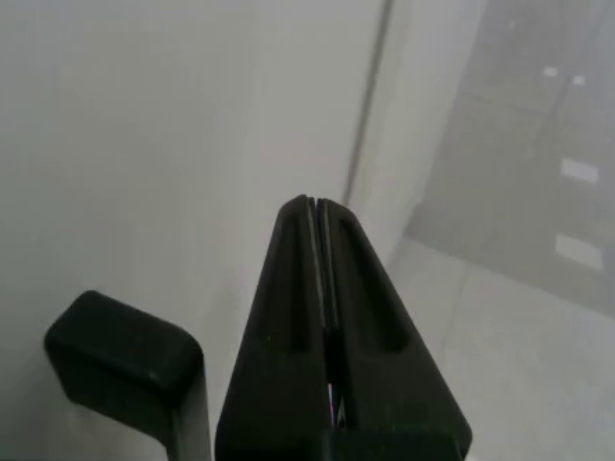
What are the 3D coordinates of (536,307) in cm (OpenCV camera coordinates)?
(53.1, 17.9, 108.1)

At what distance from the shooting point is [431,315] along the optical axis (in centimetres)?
103.4

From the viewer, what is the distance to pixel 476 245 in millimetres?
1065

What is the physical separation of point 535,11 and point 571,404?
0.726 metres

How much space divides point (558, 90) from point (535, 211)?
0.252m

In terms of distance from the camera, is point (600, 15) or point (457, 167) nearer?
point (600, 15)

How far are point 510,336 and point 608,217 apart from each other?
313mm

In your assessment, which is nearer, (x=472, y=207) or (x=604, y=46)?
(x=604, y=46)

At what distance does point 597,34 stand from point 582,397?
0.670 metres

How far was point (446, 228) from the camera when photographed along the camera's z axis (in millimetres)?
1081

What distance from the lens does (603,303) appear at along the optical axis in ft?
3.290

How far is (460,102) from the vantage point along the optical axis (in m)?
0.915

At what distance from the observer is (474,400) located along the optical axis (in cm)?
88.3

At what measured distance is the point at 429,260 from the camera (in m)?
1.146

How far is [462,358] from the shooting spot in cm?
95.4

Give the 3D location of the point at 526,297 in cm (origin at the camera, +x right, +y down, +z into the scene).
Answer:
(51.8, 16.0, 110.1)

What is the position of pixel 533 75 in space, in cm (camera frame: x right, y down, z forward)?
(40.8, -28.0, 83.5)

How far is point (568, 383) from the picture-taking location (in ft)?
3.069

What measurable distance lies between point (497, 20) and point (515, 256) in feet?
1.642

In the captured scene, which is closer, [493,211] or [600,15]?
[600,15]
